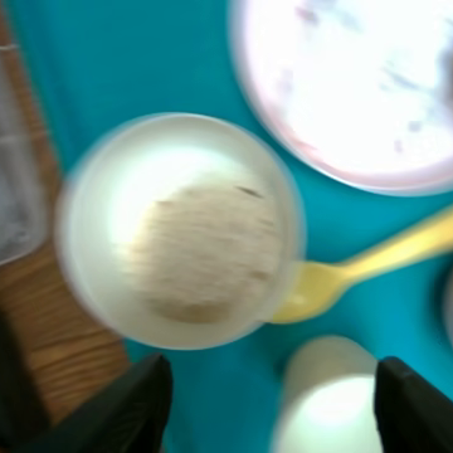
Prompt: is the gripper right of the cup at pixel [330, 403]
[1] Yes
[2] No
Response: [2]

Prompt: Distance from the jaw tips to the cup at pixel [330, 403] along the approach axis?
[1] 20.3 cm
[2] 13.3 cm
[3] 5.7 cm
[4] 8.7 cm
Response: [3]

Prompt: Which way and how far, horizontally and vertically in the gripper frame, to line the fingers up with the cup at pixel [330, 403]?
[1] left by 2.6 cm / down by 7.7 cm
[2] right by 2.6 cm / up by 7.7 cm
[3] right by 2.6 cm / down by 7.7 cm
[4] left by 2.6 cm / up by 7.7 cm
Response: [3]

